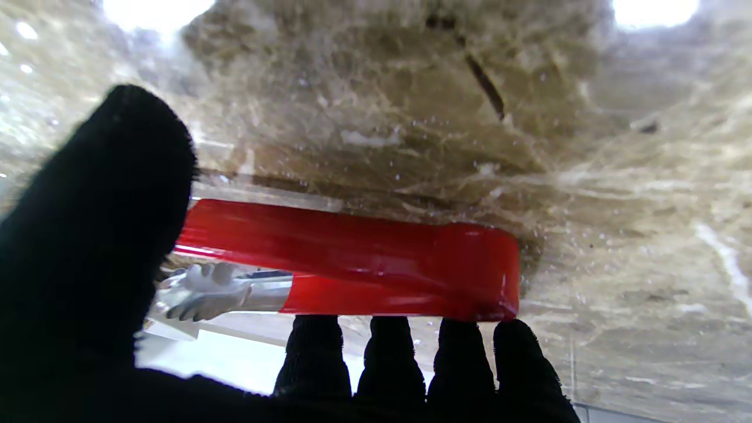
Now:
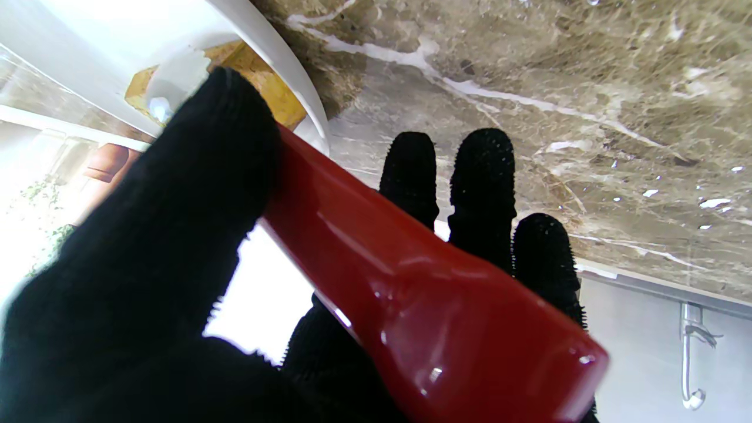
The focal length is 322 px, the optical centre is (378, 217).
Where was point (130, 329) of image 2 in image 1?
on the gripper
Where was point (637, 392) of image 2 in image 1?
out of view
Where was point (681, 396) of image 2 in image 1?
out of view
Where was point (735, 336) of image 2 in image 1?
out of view
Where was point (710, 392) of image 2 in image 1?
out of view
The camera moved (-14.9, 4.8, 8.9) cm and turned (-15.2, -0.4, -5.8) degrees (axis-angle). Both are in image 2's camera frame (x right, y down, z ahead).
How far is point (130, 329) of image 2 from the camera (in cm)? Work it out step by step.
In image 1: it moves with the camera, so can't triangulate
Depth: about 5.0 cm
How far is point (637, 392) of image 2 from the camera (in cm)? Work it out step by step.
In image 1: out of view, so can't triangulate
Depth: about 38.3 cm
